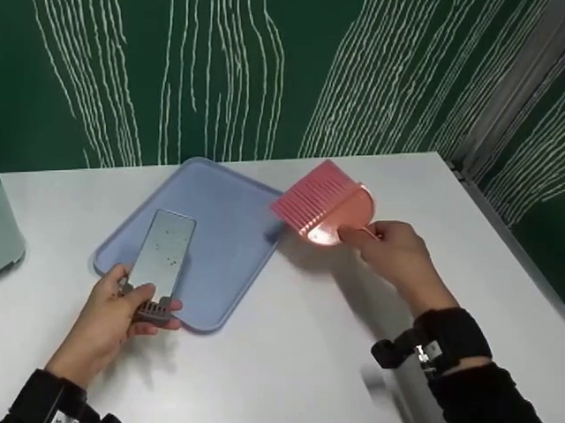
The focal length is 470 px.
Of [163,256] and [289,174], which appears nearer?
[163,256]

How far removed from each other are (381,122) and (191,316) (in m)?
0.50

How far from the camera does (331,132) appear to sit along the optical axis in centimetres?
89.0

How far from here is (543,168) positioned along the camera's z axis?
2.916 feet

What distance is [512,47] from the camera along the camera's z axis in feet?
2.81

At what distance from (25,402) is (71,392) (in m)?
0.05

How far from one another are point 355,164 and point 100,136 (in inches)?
18.20

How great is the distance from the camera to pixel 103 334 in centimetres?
46.8

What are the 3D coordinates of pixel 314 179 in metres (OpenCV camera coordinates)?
(0.044, -0.047, 0.731)

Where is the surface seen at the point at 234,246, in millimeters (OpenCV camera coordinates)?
(-73, 53, 724)

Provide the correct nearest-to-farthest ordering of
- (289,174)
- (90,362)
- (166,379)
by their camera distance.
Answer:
1. (90,362)
2. (166,379)
3. (289,174)

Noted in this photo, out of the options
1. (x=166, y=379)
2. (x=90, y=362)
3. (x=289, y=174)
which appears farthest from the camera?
(x=289, y=174)

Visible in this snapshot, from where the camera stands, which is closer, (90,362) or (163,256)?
(90,362)

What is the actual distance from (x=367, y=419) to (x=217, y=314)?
0.22 m

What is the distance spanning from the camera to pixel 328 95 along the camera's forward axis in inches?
32.45

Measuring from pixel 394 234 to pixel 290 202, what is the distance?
0.15 meters

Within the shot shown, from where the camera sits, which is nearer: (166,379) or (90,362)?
(90,362)

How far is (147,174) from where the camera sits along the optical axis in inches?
31.77

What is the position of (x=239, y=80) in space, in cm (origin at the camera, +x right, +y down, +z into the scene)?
(-6.7, -20.5, 74.5)

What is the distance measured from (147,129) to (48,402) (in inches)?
18.95

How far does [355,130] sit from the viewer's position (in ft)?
2.97

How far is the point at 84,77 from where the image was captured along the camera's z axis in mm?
658

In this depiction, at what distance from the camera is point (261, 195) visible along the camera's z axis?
0.81 meters
